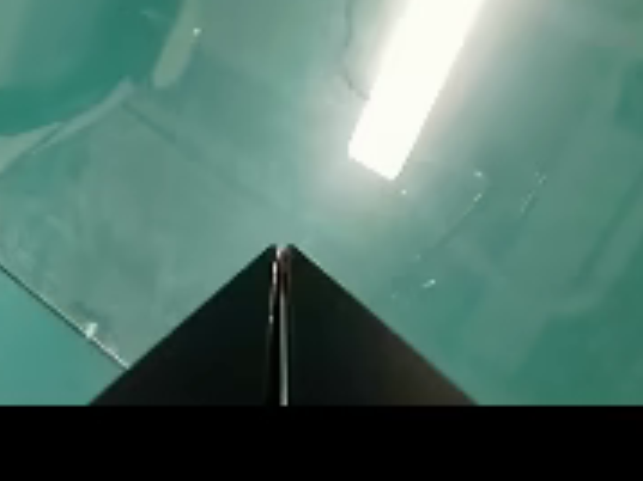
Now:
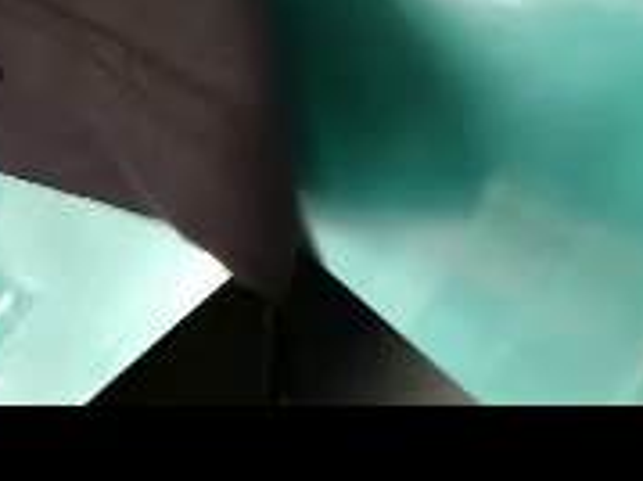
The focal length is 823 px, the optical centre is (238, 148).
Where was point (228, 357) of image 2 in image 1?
on the gripper
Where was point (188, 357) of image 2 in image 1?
on the gripper
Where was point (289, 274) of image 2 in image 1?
on the gripper
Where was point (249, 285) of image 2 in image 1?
on the gripper
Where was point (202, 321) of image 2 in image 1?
on the gripper
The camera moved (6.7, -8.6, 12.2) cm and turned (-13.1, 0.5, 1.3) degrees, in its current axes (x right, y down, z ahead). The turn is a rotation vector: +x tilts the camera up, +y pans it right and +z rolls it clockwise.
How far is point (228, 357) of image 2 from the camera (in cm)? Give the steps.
Match in image 1: it moves with the camera, so can't triangulate
Estimated depth ≈ 11.6 cm
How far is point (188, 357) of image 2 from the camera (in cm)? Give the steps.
Match in image 1: it moves with the camera, so can't triangulate
Estimated depth ≈ 11.5 cm
